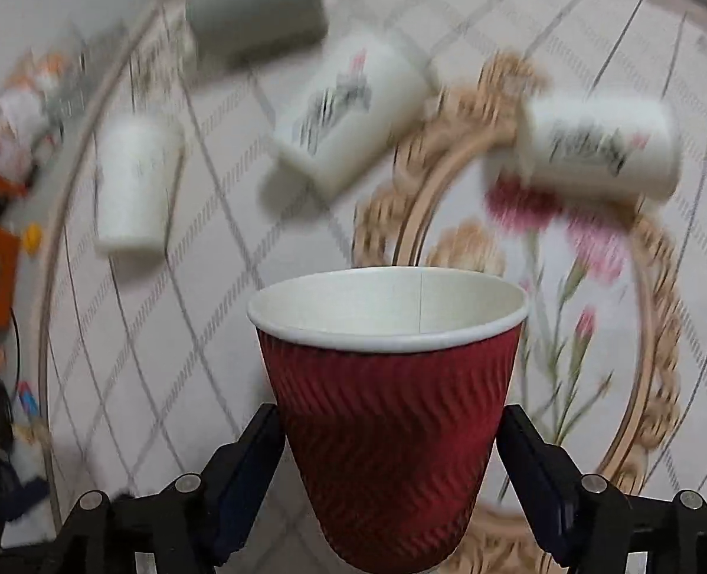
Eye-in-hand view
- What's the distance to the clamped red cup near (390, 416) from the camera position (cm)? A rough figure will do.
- Around 8 cm.
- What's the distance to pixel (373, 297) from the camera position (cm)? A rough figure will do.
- Around 16 cm.
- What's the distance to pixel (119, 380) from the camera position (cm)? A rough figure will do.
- Around 24 cm.
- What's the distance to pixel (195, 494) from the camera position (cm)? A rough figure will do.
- Around 7 cm.
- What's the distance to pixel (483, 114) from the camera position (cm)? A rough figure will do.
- Around 22 cm.
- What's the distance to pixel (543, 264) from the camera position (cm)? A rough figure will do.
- Around 20 cm.
